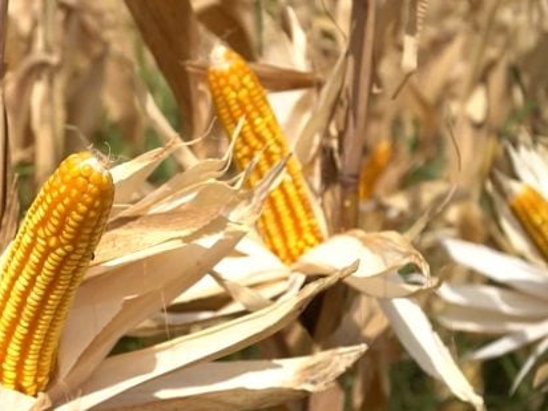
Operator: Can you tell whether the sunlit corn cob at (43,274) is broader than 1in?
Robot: yes
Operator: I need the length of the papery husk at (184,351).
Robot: about 8.2in
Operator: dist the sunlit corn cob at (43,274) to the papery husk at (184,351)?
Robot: about 5.3in
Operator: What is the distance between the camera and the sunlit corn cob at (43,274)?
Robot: about 40.7in
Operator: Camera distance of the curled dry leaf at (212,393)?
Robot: about 44.0in
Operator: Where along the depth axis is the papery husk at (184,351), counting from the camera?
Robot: about 44.2in
